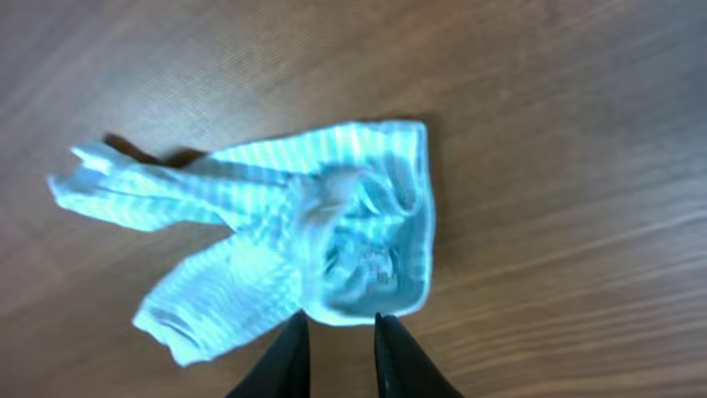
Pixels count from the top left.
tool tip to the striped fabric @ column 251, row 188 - 0.160 metres.
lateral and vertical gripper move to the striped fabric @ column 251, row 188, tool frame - Left: 0.066 metres and down: 0.021 metres.
